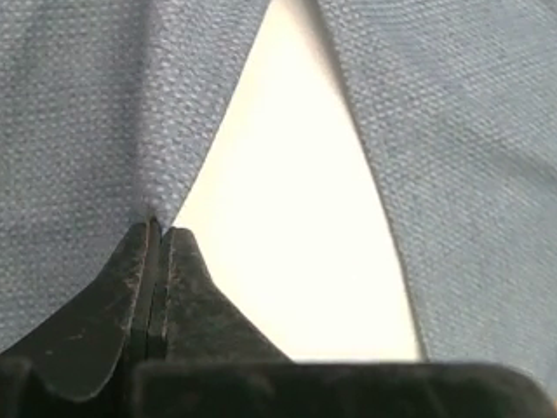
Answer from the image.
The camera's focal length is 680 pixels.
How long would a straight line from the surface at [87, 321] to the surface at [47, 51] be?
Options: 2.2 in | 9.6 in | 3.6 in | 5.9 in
3.6 in
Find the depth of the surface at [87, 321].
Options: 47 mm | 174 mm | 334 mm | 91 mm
91 mm
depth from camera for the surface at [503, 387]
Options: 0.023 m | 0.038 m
0.038 m
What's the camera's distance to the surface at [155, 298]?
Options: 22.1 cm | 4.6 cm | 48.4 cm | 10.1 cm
10.1 cm
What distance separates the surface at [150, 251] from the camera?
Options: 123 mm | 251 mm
123 mm
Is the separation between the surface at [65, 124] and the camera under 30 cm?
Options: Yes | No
Yes
